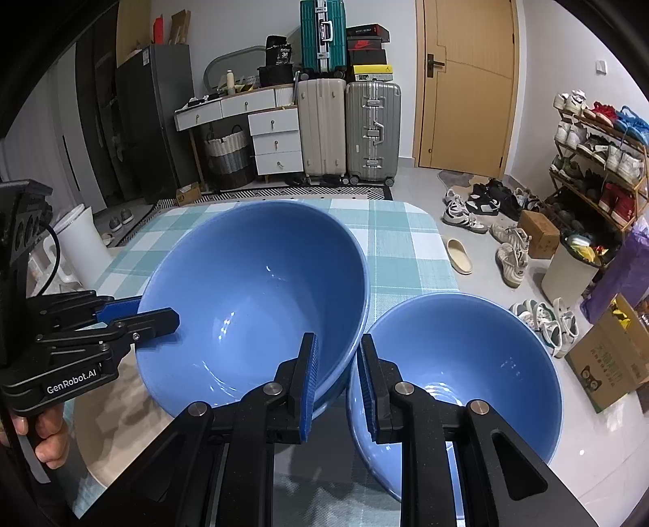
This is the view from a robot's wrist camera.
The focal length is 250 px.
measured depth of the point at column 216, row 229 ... 0.7 ft
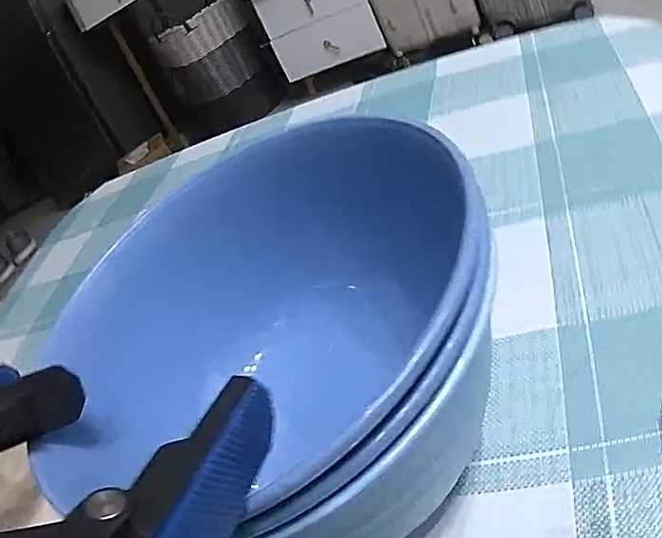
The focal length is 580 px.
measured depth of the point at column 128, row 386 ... 0.8 ft
